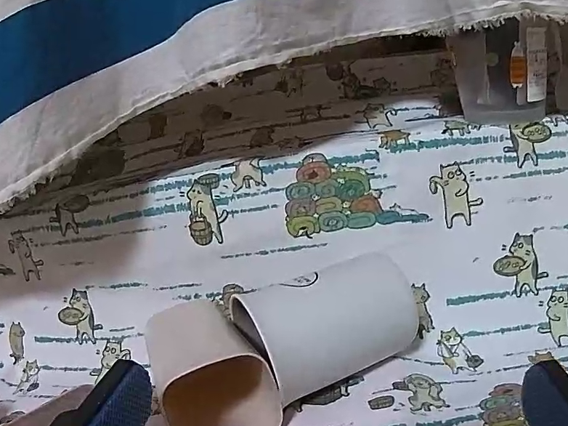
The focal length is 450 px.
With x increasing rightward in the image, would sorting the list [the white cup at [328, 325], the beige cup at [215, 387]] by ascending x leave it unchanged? no
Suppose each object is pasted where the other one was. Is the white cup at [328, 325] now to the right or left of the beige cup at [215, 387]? left
